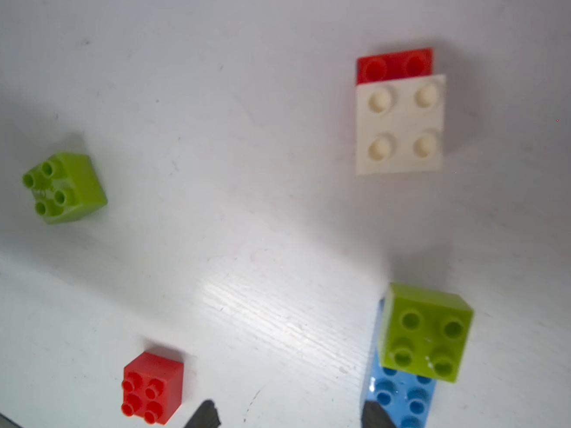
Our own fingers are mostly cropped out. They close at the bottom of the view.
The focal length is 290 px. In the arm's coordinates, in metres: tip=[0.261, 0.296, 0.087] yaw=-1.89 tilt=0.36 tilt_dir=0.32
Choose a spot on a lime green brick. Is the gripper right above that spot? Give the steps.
Lime green brick: at (425, 331)
Where the gripper would land: (312, 320)
Gap right in the image ≈ 0.051 m
Gap up in the image ≈ 0.015 m, after correcting for the viewing angle (in raw pixels, the point is below the landing spot)
Image right, in the arm's axes = (cos(yaw), sin(yaw)) = (cos(-1.89), sin(-1.89)) = (-0.314, -0.949)
Image up, in the arm's axes = (-sin(yaw), cos(yaw)) = (0.949, -0.314)
Move = gap right × image right + gap up × image up = 0.051 × (-0.314, -0.949) + 0.015 × (0.949, -0.314) = (-0.002, -0.053) m
Goal = tip + move = (0.261, 0.296) + (-0.002, -0.053) = (0.259, 0.243) m
Distance to move = √((-0.002)² + (-0.053)²) = 0.053 m
Lined up (within 0.02 m)? 0.053 ≥ 0.02, so no
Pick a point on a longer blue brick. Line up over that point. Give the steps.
Longer blue brick: at (403, 399)
Where the gripper would land: (312, 320)
Gap right in the image ≈ 0.050 m
Gap up in the image ≈ -0.029 m
Image right, in the arm's axes = (cos(yaw), sin(yaw)) = (cos(-1.89), sin(-1.89)) = (-0.314, -0.949)
Image up, in the arm's axes = (-sin(yaw), cos(yaw)) = (0.949, -0.314)
Move = gap right × image right + gap up × image up = 0.050 × (-0.314, -0.949) + (-0.029) × (0.949, -0.314) = (-0.043, -0.038) m
Goal = tip + move = (0.261, 0.296) + (-0.043, -0.038) = (0.218, 0.258) m
Distance to move = √((-0.043)² + (-0.038)²) = 0.057 m
Lined up already (within 0.02 m)? 0.057 ≥ 0.02, so no
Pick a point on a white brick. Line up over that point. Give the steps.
White brick: at (398, 124)
Where the gripper would land: (312, 320)
Gap right in the image ≈ 0.034 m
Gap up in the image ≈ 0.091 m
Image right, in the arm's axes = (cos(yaw), sin(yaw)) = (cos(-1.89), sin(-1.89)) = (-0.314, -0.949)
Image up, in the arm's axes = (-sin(yaw), cos(yaw)) = (0.949, -0.314)
Move = gap right × image right + gap up × image up = 0.034 × (-0.314, -0.949) + 0.091 × (0.949, -0.314) = (0.076, -0.061) m
Goal = tip + move = (0.261, 0.296) + (0.076, -0.061) = (0.337, 0.235) m
Distance to move = √(0.076² + (-0.061)²) = 0.097 m
Lined up already (within 0.02 m)? 0.097 ≥ 0.02, so no
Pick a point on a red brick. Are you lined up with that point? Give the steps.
Red brick: at (393, 65)
Where the gripper would land: (312, 320)
Gap right in the image ≈ 0.033 m
Gap up in the image ≈ 0.116 m
Image right, in the arm's axes = (cos(yaw), sin(yaw)) = (cos(-1.89), sin(-1.89)) = (-0.314, -0.949)
Image up, in the arm's axes = (-sin(yaw), cos(yaw)) = (0.949, -0.314)
Move = gap right × image right + gap up × image up = 0.033 × (-0.314, -0.949) + 0.116 × (0.949, -0.314) = (0.100, -0.068) m
Goal = tip + move = (0.261, 0.296) + (0.100, -0.068) = (0.361, 0.228) m
Distance to move = √(0.100² + (-0.068)²) = 0.121 m
Lined up (within 0.02 m)? 0.121 ≥ 0.02, so no
